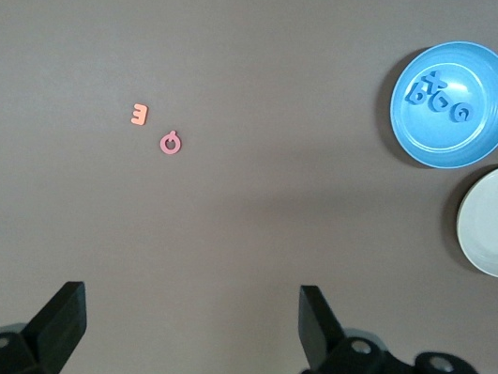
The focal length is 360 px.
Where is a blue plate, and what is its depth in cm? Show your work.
Pixel: (451, 106)
Edge pixels: (451, 42), (451, 167)
Apparent size = 167 − 42 = 125 px
Actual size ≈ 19.6 cm
Distance = focal length × actual size ÷ apparent size = 360 × 19.6 ÷ 125 = 56.4 cm
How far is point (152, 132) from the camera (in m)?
0.60
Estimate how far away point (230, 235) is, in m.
0.62
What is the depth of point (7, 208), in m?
0.62
